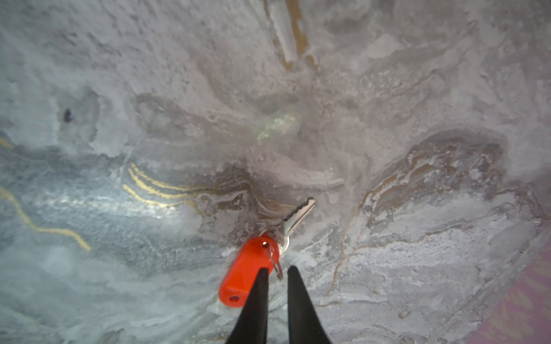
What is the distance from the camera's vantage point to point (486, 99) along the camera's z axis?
0.112 m

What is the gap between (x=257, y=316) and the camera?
0.212 feet

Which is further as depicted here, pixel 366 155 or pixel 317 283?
pixel 317 283

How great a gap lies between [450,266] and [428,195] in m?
0.089

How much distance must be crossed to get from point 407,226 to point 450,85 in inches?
3.36

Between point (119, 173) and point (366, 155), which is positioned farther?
point (366, 155)

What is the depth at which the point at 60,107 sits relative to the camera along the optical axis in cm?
6.6

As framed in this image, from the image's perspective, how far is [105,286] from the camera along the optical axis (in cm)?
9.4

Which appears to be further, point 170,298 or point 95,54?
point 170,298

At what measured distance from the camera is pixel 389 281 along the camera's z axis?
0.153 m

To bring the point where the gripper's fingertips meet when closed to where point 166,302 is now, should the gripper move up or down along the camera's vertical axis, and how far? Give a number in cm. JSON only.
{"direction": "down", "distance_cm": 1.9}

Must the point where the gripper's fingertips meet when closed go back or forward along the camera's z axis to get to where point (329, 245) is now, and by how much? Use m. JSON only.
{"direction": "forward", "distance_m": 0.028}

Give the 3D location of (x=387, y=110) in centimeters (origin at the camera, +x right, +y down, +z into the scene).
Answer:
(5.6, -2.7, 9.8)

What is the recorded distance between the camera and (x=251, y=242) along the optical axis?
10.5cm

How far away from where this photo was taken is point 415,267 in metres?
0.155

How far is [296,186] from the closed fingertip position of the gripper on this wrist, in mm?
43

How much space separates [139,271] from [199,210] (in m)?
0.043

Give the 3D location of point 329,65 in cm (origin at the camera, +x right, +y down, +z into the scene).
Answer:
(2.2, -4.1, 8.4)

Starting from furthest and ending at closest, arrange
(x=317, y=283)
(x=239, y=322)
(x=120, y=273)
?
(x=317, y=283), (x=120, y=273), (x=239, y=322)

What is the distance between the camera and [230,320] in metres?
0.124

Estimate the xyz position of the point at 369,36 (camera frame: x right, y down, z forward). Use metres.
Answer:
(0.040, -0.053, 0.083)

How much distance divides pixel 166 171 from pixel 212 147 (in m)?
0.022

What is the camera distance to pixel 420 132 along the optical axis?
108 mm

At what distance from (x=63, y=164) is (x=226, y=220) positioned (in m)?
0.065

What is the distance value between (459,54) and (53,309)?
0.229 m

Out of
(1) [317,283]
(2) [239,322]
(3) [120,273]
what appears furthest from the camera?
(1) [317,283]

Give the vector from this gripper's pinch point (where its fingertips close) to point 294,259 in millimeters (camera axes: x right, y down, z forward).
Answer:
(12, 3, 25)
